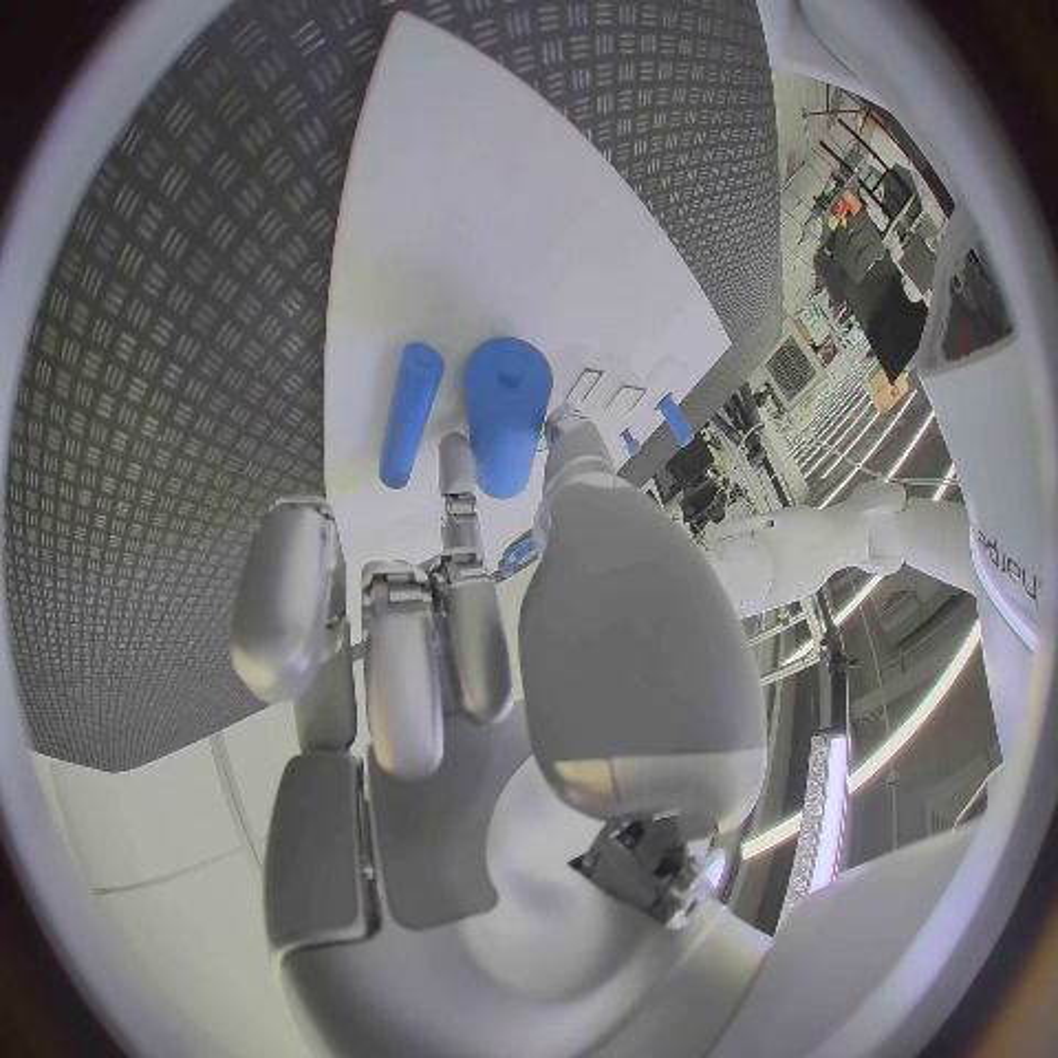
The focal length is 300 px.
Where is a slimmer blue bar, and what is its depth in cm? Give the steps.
Pixel: (406, 411)
Opposite edges: (395, 488), (426, 344)
Size in the image = √((426 - 395)² + (488 - 344)²) = 147 px
Physical size ≈ 4.8 cm
Depth = focal length × physical size / size in the image = 300 × 4.8 / 147 = 9.8 cm
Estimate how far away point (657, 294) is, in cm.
13.6
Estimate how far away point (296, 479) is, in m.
0.10
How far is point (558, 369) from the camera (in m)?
0.14
